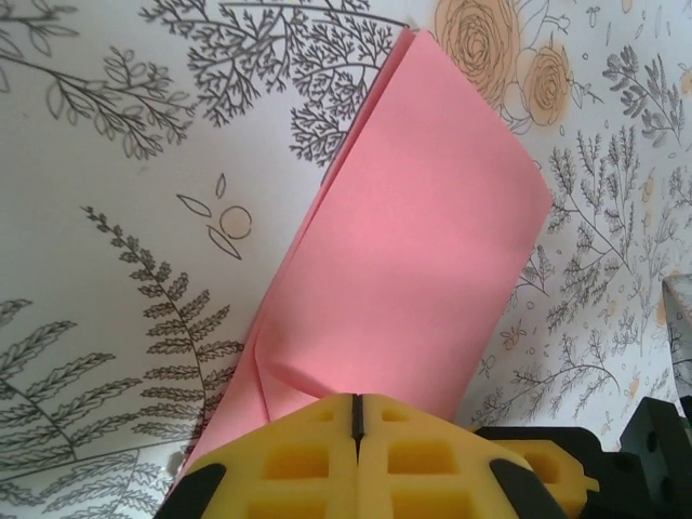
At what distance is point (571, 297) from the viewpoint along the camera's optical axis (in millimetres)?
198

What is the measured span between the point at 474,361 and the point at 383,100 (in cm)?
10.2

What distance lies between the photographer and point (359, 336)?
0.12m

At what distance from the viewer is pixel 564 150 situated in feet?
0.55

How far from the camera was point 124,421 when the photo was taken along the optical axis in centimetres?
8.7

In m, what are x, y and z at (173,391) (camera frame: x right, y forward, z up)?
(-0.039, 0.092, -0.029)

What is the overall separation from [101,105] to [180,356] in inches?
2.03

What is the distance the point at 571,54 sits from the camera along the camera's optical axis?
0.16 metres

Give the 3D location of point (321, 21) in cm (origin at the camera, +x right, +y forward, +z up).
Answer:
(-0.6, 9.4, 5.4)

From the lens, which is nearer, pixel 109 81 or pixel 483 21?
pixel 109 81

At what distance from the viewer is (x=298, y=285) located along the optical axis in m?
0.10

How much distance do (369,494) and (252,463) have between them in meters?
0.02

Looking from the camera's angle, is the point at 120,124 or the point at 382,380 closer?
the point at 120,124

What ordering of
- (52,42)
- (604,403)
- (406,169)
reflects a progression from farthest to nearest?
(604,403) → (406,169) → (52,42)

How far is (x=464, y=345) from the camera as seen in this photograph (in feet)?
0.50

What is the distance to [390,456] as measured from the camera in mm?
68

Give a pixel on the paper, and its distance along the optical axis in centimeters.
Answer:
(434, 238), 13.0 centimeters
